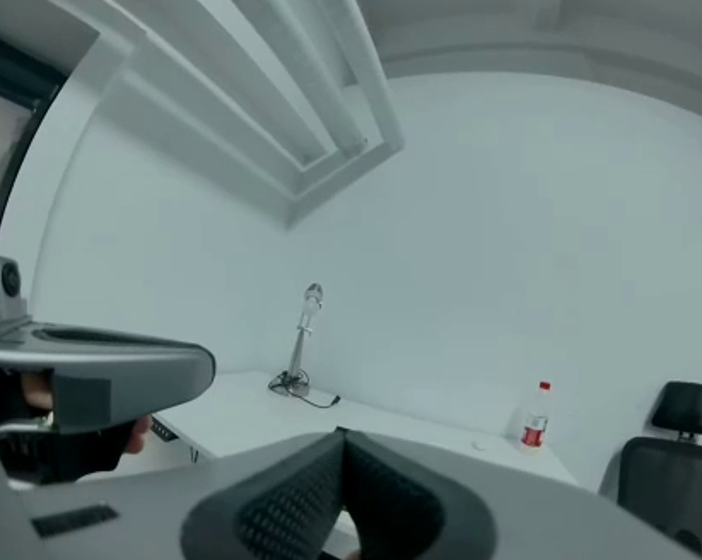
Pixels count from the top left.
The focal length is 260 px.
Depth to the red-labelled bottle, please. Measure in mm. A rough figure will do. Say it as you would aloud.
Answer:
six hundred twelve millimetres
